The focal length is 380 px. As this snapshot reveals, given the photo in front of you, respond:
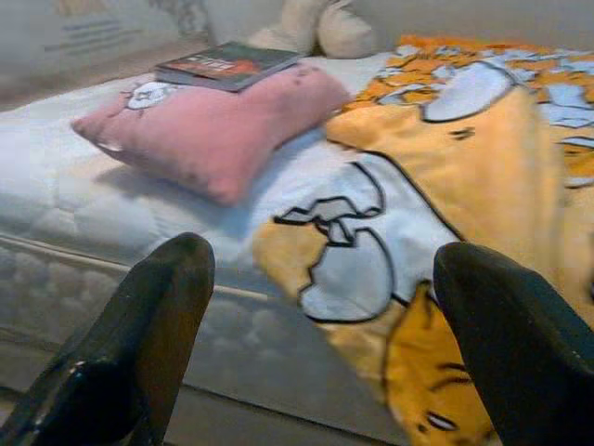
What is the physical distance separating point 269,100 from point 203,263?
44.4 cm

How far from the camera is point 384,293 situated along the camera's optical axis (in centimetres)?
37.1

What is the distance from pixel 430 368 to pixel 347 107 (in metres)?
0.486

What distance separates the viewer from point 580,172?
0.428 meters

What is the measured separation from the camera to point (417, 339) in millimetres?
358

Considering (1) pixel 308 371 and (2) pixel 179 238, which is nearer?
(2) pixel 179 238

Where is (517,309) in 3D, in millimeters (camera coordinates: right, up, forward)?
(40, -16, 68)

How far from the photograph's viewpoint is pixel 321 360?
0.443m

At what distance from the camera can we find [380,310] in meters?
0.371

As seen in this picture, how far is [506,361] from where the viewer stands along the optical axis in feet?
0.235

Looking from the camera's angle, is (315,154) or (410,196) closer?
(410,196)

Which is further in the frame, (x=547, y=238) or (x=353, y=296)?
(x=353, y=296)

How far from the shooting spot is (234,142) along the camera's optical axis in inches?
17.80

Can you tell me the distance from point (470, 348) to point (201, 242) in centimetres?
6.8

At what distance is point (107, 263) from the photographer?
508mm

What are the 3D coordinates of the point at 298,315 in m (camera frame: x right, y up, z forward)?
(0.003, -0.104, 0.421)

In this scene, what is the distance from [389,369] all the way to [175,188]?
0.337 m

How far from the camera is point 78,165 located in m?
0.589

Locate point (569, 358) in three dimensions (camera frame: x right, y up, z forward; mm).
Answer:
(42, -21, 59)

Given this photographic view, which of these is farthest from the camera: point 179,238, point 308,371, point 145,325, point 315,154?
point 315,154

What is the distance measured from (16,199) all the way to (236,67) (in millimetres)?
372

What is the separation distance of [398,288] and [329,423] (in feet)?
0.811

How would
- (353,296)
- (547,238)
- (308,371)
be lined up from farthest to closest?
(308,371) → (353,296) → (547,238)
